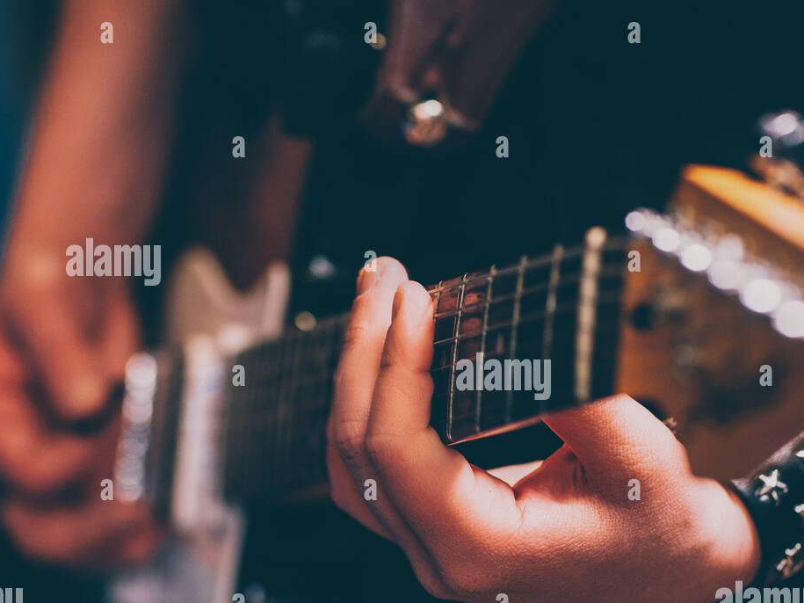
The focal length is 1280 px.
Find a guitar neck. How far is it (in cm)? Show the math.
Position in the image: (474, 364)
Opposite edges: (220, 446), (618, 302)
Span in the image = √((618 − 220)² + (446 − 302)²) = 423 px
True span ≈ 17.0 cm
Depth = focal length × true span / span in the image = 1280 × 17.0 / 423 = 51.4 cm
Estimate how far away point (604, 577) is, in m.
0.56
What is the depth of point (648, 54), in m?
0.63
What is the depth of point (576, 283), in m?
0.49
